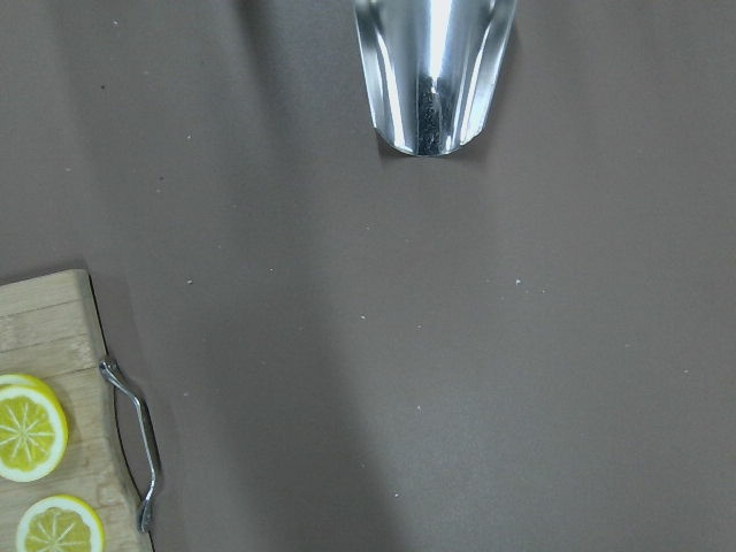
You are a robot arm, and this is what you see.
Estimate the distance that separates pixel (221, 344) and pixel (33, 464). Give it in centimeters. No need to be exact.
13 cm
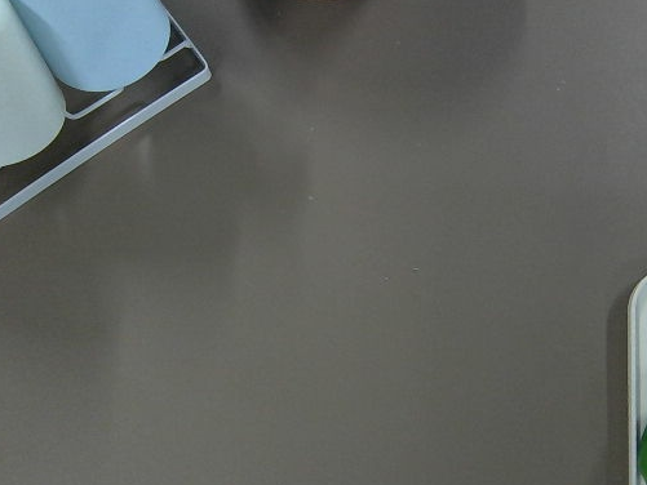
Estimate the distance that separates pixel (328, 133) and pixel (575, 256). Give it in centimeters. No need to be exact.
20 cm
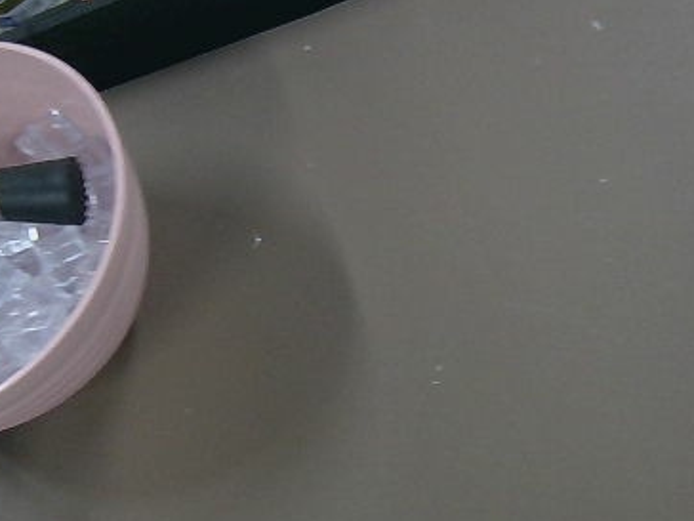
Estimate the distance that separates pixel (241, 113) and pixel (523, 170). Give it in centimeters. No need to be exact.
16 cm
